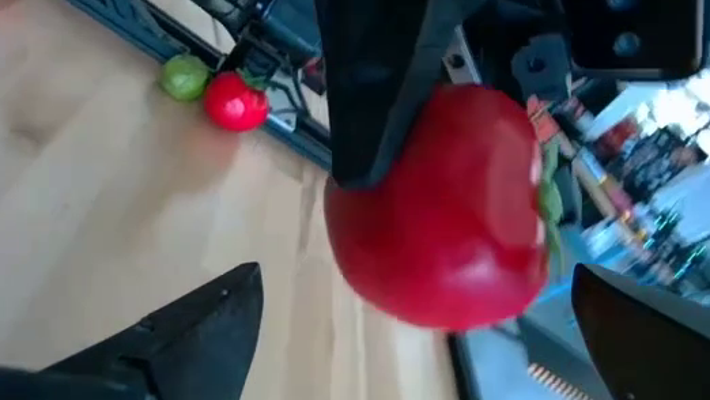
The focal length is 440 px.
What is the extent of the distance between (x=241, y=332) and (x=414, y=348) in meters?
0.46

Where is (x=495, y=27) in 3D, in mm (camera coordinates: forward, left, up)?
(156, -50, 61)

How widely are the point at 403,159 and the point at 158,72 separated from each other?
19.40 inches

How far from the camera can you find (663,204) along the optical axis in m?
4.05

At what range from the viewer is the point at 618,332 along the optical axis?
85 mm

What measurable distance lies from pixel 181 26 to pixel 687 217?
187.75 inches

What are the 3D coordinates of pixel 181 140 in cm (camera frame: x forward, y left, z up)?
(46.9, 18.0, 6.1)

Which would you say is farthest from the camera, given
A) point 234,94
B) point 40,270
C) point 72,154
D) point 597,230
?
point 597,230

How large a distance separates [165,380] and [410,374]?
0.46 meters

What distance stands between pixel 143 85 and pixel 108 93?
4.9cm

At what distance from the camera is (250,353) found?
99mm

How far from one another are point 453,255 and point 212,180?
0.41 meters

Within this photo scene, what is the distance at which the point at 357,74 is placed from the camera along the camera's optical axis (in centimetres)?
11.6

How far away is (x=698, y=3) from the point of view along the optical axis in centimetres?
13.1

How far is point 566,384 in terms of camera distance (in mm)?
2967

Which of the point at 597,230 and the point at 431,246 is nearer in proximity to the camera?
the point at 431,246

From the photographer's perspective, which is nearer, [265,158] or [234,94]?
[234,94]

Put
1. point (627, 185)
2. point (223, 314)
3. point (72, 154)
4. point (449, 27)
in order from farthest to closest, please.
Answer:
point (627, 185) → point (72, 154) → point (449, 27) → point (223, 314)

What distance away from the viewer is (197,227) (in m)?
0.41

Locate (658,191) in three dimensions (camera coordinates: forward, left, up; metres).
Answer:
(4.077, -2.911, 0.086)

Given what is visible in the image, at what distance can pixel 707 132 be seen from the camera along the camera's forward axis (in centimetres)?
398.3

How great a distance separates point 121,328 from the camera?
308mm

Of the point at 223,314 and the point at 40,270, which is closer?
the point at 223,314
